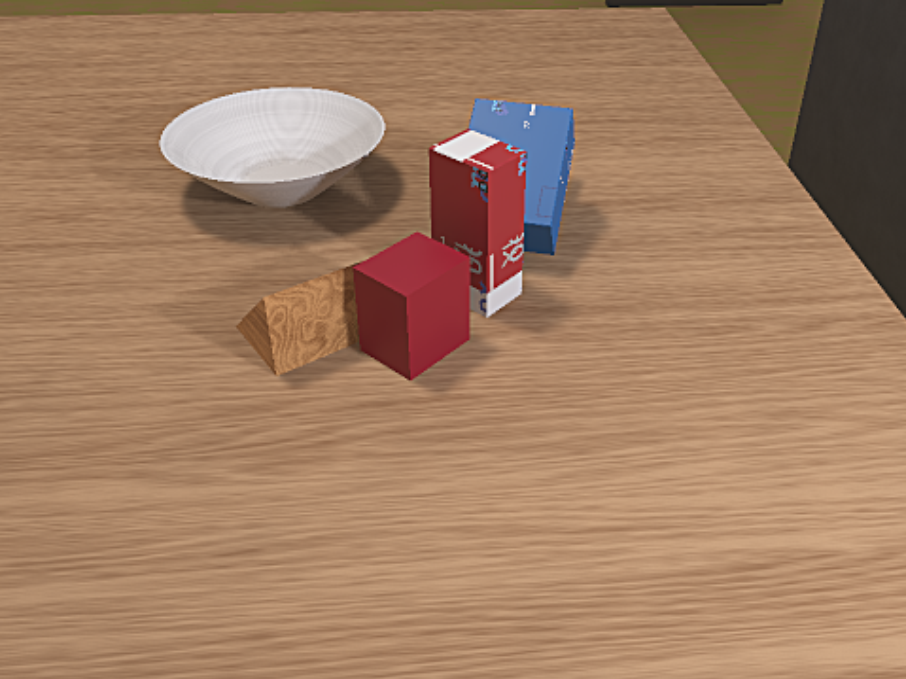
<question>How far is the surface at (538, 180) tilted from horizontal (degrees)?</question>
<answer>33°</answer>
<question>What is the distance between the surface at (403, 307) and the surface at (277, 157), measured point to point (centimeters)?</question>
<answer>25 cm</answer>
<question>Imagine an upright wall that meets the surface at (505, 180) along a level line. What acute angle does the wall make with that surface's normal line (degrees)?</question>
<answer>90°</answer>
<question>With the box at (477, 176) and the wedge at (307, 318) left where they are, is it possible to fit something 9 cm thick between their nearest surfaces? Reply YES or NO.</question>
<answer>NO</answer>
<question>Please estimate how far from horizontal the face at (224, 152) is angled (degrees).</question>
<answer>42°</answer>
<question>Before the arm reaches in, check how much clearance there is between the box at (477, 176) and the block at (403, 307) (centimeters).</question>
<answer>2 cm</answer>
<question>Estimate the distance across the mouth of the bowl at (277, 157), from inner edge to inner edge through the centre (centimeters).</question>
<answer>14 cm</answer>
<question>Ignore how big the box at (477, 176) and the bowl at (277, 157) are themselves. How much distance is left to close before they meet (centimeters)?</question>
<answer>9 cm</answer>
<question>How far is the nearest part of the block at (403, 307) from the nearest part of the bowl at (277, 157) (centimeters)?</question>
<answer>10 cm</answer>
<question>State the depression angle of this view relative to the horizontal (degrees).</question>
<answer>39°</answer>
